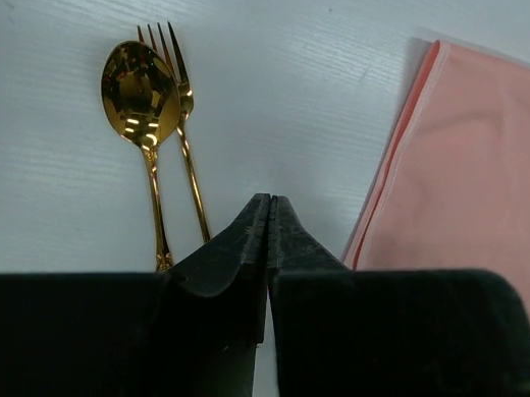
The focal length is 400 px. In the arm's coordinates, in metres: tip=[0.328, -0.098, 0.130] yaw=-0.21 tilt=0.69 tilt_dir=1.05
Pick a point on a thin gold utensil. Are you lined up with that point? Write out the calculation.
Thin gold utensil: pixel (139, 87)
Where the gripper would land if lowered vertically: (231, 141)
Error right in the picture: about -0.051 m
Error up in the picture: about 0.038 m
Picture right, in the arm's axes = (cos(yaw), sin(yaw)) = (cos(-0.21), sin(-0.21)) = (0.978, -0.208)
Picture up, in the arm's axes = (-sin(yaw), cos(yaw)) = (0.208, 0.978)
Move = error right * picture right + error up * picture up = -0.051 * (0.978, -0.208) + 0.038 * (0.208, 0.978) = (-0.042, 0.048) m
New position = tip + move = (0.328, -0.098) + (-0.042, 0.048) = (0.286, -0.050) m
Distance to move = sqrt((-0.042)^2 + 0.048^2) = 0.064 m
Lined up (within 0.02 m)? 0.064 >= 0.02, so no
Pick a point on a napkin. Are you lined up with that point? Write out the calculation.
Napkin: pixel (492, 178)
Where the gripper would land if lowered vertically: (231, 141)
Error right in the picture: about 0.213 m
Error up in the picture: about -0.043 m
Picture right, in the arm's axes = (cos(yaw), sin(yaw)) = (cos(-0.21), sin(-0.21)) = (0.978, -0.208)
Picture up, in the arm's axes = (-sin(yaw), cos(yaw)) = (0.208, 0.978)
Move = error right * picture right + error up * picture up = 0.213 * (0.978, -0.208) + (-0.043) * (0.208, 0.978) = (0.199, -0.086) m
New position = tip + move = (0.328, -0.098) + (0.199, -0.086) = (0.527, -0.184) m
Distance to move = sqrt(0.199^2 + (-0.086)^2) = 0.217 m
Lined up (within 0.02 m)? 0.217 >= 0.02, so no
